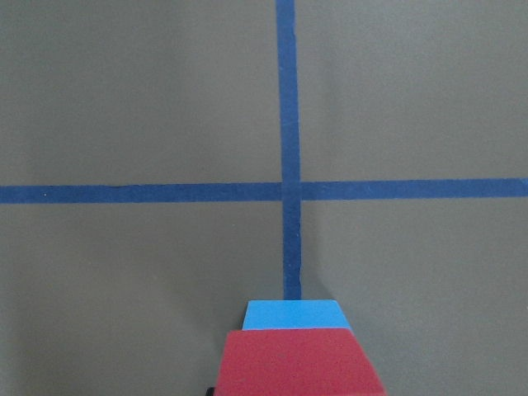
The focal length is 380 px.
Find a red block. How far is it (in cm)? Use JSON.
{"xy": [299, 363], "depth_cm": 13.4}
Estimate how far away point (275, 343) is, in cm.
14.8
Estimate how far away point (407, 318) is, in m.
0.209
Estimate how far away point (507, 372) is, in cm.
20.8
